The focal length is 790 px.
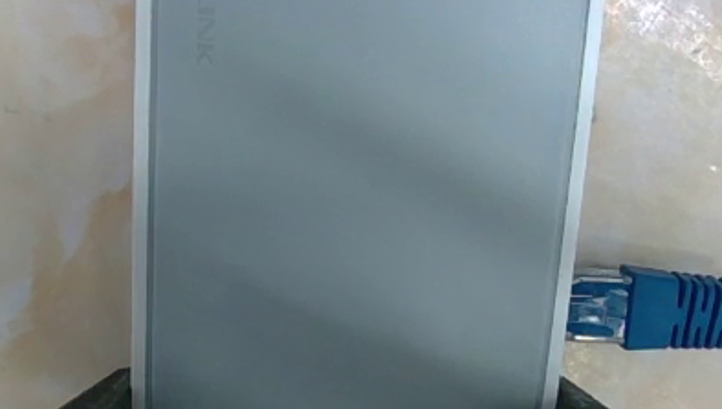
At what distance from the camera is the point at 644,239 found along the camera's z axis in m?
0.15

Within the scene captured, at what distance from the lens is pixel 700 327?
5.41 inches

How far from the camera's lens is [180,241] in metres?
0.12

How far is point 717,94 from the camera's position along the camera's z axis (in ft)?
0.47

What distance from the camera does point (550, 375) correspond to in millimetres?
125

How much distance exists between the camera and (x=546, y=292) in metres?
0.12

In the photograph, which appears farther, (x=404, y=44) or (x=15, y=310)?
(x=15, y=310)

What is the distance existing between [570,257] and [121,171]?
8.0cm

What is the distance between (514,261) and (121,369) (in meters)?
0.07

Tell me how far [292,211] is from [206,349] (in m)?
0.03

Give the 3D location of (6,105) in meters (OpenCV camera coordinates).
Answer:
(-0.064, -0.018, 0.144)

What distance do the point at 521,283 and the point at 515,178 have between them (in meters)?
0.02

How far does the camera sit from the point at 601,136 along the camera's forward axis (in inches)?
5.72

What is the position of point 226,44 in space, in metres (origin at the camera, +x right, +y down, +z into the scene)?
(-0.020, -0.023, 0.120)

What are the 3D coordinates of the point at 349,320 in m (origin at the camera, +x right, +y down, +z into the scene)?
(-0.002, 0.018, 0.124)

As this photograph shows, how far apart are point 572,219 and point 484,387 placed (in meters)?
0.03

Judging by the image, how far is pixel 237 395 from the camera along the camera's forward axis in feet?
0.41

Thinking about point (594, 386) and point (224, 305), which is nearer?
point (224, 305)

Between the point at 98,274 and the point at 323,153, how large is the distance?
54 mm

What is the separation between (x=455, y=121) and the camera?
0.12 meters

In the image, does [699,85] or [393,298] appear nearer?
[393,298]
